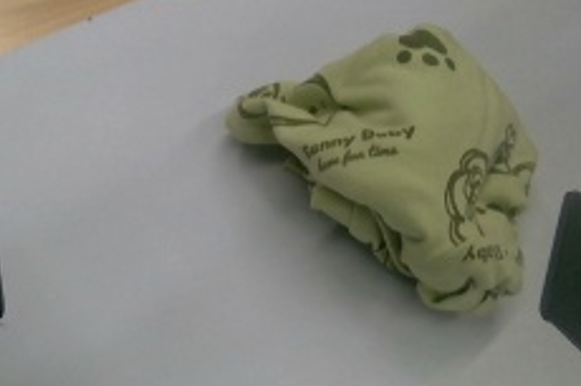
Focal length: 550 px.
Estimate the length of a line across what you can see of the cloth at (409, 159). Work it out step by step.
Physical size ≈ 9.9 cm
Edge pixels: (346, 230), (486, 74)
Size in pixels = √((486 - 346)² + (230 - 74)²) = 210 px
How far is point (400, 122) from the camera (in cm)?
23.1
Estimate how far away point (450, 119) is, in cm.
23.5
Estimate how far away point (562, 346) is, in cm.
26.1
